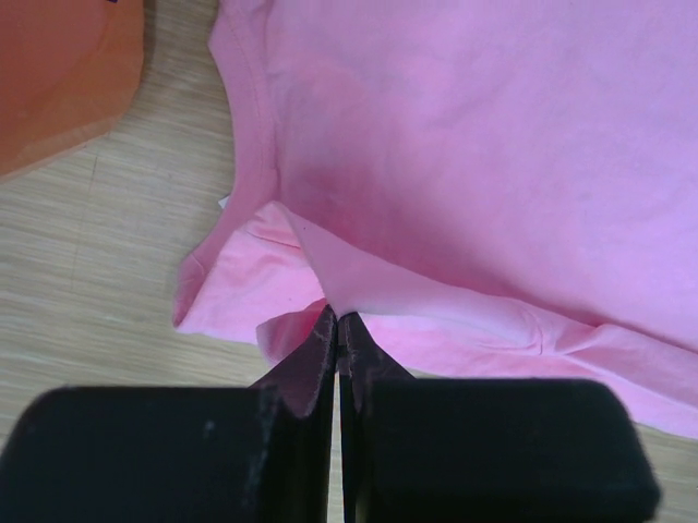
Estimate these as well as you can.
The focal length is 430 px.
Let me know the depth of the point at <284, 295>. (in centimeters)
29.1 cm
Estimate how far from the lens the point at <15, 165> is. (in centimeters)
14.8 cm
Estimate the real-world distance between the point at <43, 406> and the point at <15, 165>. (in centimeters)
15.5 cm
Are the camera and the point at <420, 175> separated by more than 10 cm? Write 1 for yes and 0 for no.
1
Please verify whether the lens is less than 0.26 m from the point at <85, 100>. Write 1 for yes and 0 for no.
1
